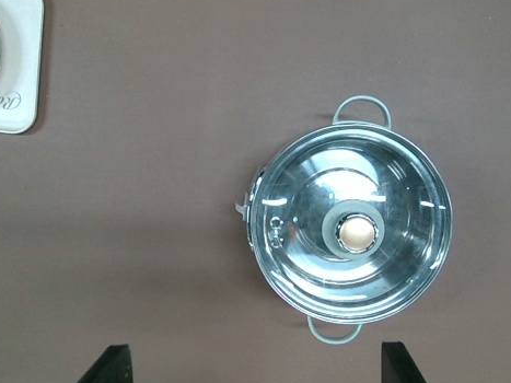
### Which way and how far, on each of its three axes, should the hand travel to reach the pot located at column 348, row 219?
8 centimeters to the right, 0 centimeters up, 29 centimeters forward

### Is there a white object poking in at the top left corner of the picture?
Yes, there is.

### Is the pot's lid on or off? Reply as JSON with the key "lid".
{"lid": "on"}

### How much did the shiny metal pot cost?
Can't tell from the photo.

